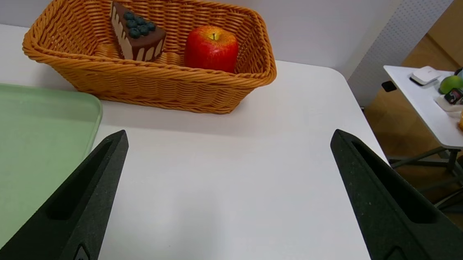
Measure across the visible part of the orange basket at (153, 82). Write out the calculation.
Physical span ≈ 29.5 cm
Edge pixels: (24, 35), (275, 65)
Span in the image = √((275 − 24)² + (65 − 35)²) = 253 px
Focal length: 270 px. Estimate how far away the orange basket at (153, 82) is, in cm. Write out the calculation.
Depth = focal length × physical span ÷ span in the image = 270 × 29.5 ÷ 253 = 31.5 cm
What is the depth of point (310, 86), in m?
0.478
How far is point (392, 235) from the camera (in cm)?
8.3
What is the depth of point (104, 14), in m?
0.422
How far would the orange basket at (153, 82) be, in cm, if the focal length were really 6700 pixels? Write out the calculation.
Depth = focal length × physical span ÷ span in the image = 6700 × 29.5 ÷ 253 = 781.2 cm
